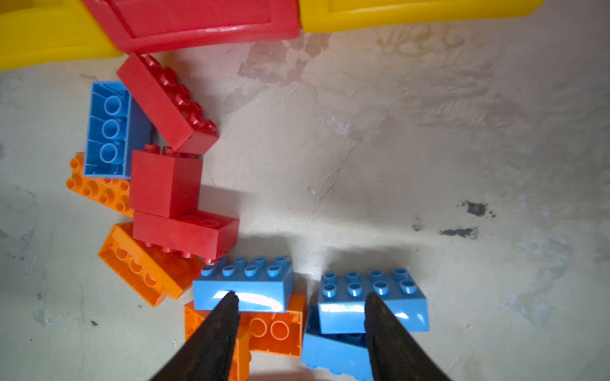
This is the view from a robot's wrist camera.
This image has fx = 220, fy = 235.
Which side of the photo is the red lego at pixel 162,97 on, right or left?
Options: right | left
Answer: left
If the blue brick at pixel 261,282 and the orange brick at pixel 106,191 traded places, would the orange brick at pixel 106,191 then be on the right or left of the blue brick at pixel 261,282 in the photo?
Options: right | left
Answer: right
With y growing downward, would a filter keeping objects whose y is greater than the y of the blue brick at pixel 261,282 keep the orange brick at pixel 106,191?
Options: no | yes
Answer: no
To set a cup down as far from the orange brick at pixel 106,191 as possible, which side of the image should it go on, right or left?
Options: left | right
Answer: right
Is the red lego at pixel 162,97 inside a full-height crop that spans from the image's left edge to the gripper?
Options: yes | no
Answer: yes
